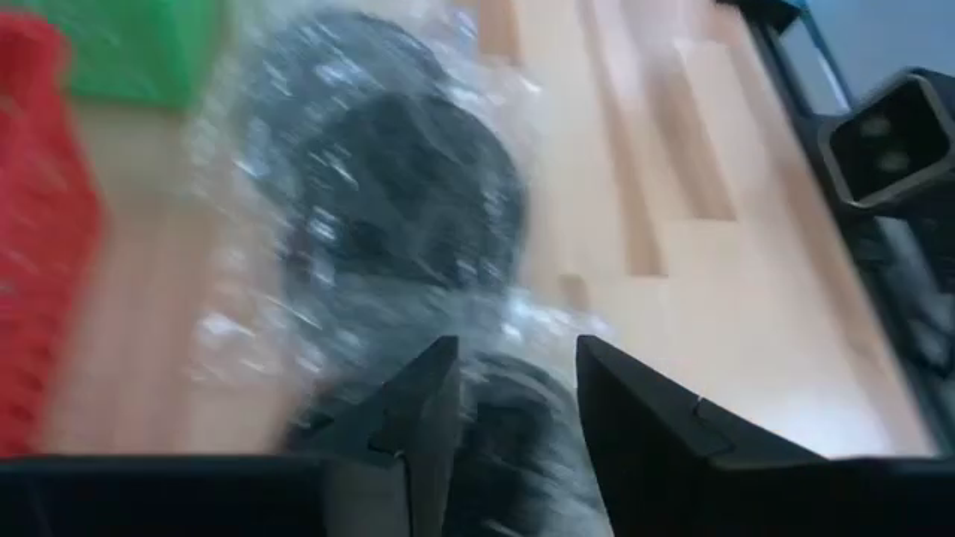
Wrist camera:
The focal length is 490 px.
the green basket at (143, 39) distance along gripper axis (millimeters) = 44
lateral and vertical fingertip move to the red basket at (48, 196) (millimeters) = left: 109, up: 35
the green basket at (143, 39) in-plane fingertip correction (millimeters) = left: 100, up: 70
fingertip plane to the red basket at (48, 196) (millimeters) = 12
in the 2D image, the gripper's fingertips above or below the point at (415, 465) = above
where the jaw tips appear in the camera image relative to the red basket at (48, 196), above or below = below
